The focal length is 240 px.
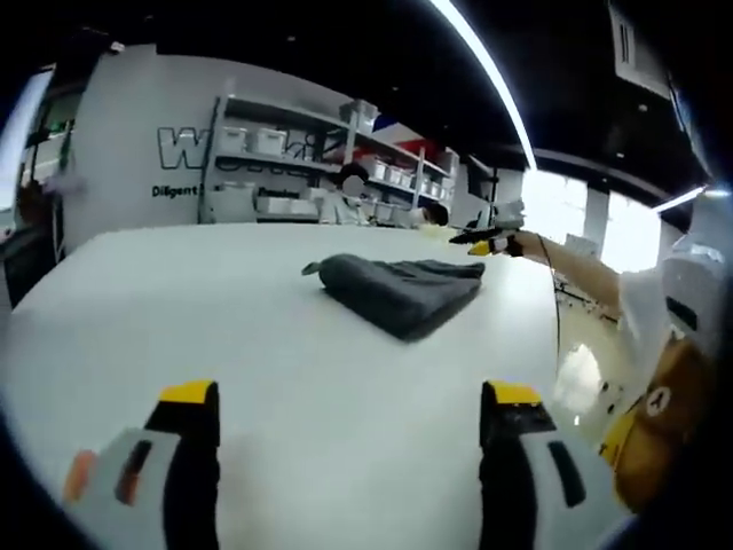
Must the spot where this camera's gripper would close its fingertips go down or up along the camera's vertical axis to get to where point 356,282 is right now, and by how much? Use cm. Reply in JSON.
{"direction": "up", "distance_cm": 4.2}

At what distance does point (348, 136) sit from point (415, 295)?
2900mm

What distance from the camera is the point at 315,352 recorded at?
0.238 metres

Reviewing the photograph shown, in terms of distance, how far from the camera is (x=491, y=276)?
0.712 metres

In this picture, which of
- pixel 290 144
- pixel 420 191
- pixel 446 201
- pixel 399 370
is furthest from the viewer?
pixel 446 201

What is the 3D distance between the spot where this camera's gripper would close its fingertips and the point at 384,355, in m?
0.133

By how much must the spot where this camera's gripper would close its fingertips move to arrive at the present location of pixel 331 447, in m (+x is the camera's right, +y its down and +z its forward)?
(-0.018, 0.065, 0.008)

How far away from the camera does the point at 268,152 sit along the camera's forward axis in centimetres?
194.4

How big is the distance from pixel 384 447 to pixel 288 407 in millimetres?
78

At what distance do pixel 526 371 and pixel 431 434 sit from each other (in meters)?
0.170

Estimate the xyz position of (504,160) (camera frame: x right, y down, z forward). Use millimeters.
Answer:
(3735, -3021, 5003)

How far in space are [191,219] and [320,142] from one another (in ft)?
6.793

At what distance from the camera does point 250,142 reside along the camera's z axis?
75.92 inches

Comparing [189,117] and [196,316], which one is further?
[189,117]

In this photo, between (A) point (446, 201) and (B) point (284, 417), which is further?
(A) point (446, 201)

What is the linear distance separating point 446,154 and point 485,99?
2.215 meters

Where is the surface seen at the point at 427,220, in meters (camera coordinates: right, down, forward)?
(0.789, -0.670, 2.783)

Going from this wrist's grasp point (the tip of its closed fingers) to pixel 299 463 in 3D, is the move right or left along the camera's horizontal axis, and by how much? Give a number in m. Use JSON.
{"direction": "left", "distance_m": 0.037}

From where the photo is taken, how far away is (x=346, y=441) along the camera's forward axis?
0.456 ft

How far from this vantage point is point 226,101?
1471mm

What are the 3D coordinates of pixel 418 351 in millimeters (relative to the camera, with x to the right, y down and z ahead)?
(66, 87, 266)

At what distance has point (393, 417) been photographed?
0.166 meters

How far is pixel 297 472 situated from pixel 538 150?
6.493 m

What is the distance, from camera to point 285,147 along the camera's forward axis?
275.5 centimetres

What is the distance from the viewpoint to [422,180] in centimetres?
438.1

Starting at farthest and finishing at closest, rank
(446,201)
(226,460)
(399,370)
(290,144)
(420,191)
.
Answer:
(446,201), (420,191), (290,144), (399,370), (226,460)

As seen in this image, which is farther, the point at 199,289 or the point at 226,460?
the point at 199,289
